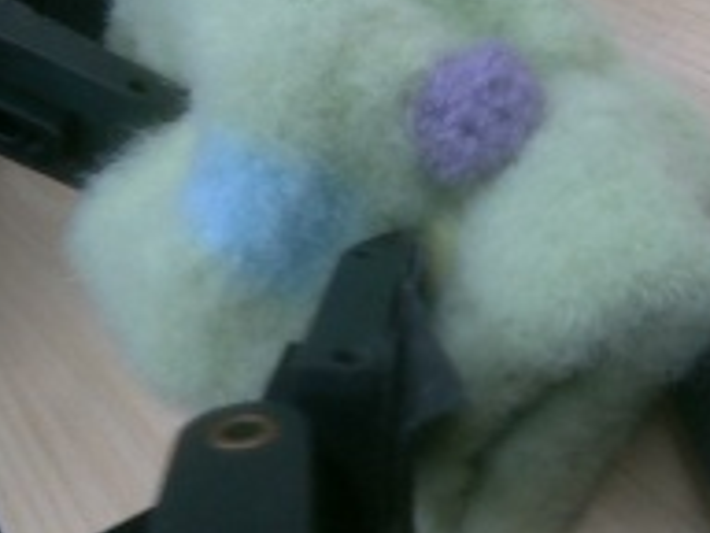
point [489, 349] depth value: 8.3 centimeters
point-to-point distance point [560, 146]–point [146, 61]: 7.2 centimeters
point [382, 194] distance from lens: 9.7 centimeters
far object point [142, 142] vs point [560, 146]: point [142, 142]
